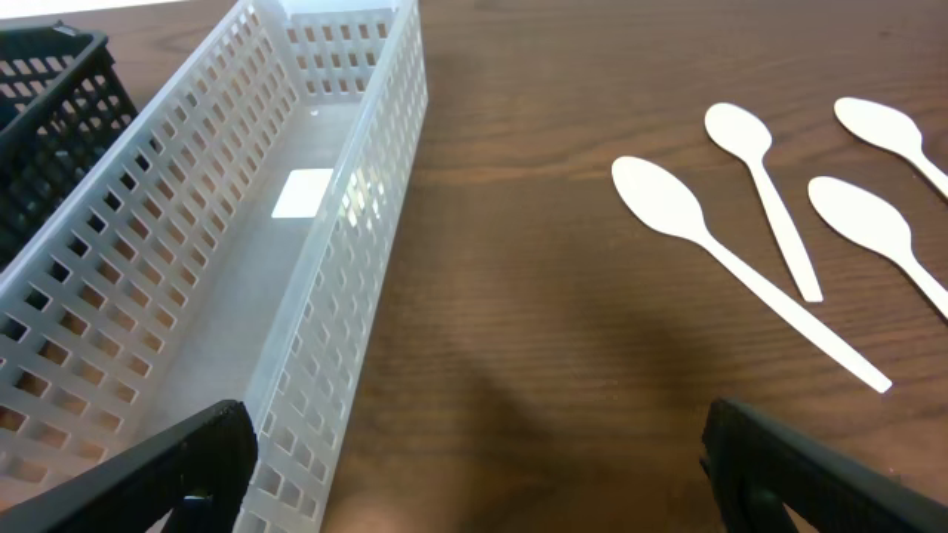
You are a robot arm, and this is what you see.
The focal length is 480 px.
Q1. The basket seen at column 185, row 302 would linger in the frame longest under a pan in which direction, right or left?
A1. left

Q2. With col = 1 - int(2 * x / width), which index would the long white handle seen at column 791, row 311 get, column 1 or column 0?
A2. column 0

